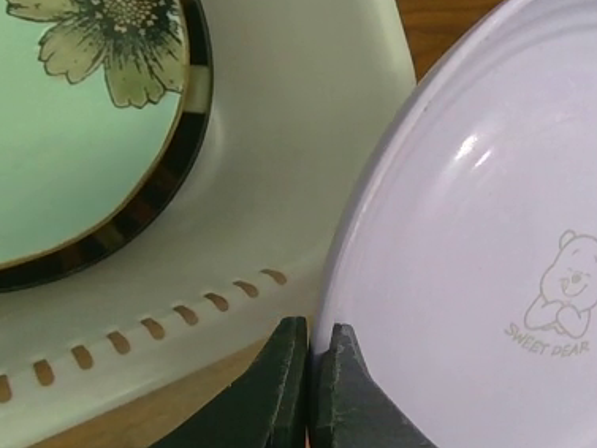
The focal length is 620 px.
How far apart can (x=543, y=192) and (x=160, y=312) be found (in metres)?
0.13

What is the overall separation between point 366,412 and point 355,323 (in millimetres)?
58

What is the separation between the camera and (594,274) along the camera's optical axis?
7.39 inches

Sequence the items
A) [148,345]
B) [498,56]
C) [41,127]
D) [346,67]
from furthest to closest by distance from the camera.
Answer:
[41,127]
[346,67]
[148,345]
[498,56]

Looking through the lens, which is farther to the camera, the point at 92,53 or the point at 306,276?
the point at 92,53

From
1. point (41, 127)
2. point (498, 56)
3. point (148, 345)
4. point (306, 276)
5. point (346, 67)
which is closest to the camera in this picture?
point (498, 56)

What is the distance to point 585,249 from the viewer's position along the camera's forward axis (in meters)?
0.18

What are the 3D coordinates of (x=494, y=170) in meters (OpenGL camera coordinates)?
(0.051, 0.014, -0.156)

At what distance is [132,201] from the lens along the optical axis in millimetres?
319

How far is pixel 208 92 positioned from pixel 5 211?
0.12 metres

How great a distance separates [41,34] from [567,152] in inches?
9.41

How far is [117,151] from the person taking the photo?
11.82 inches

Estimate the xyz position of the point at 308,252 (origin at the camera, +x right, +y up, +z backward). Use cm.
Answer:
(0.4, -1.1, -23.6)

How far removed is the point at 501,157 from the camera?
0.16m

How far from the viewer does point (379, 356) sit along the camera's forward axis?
0.501ft

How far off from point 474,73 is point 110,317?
156 mm

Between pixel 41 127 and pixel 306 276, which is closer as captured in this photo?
pixel 306 276

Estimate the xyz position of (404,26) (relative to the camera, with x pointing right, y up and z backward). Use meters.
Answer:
(0.075, 0.140, -0.432)

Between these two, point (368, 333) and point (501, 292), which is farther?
point (501, 292)

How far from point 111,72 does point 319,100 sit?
0.334ft

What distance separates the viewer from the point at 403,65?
0.832 feet

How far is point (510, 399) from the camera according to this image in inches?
7.30

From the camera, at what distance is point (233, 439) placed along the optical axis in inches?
3.09
